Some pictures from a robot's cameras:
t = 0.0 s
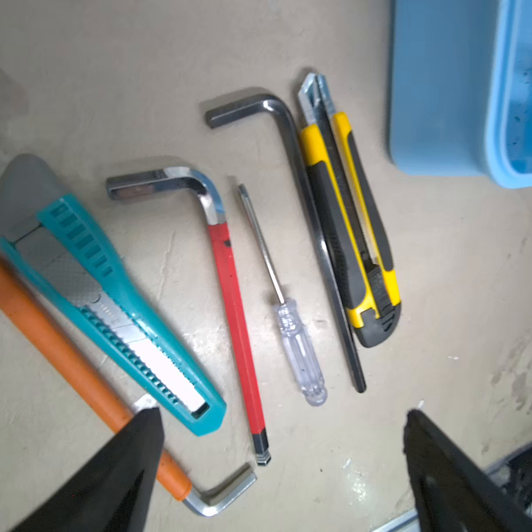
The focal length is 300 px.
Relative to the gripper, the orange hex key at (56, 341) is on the left.
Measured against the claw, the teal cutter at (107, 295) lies left.
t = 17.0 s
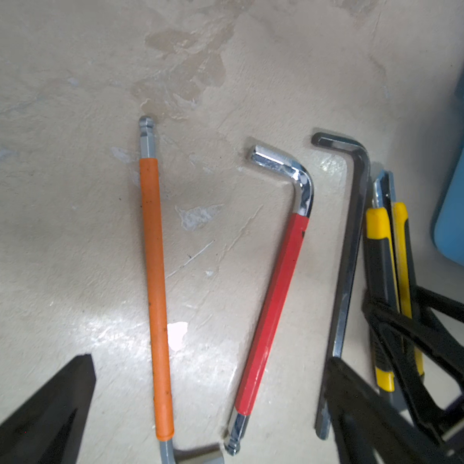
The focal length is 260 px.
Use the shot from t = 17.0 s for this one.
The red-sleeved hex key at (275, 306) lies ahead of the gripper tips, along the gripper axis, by 2.6 inches.
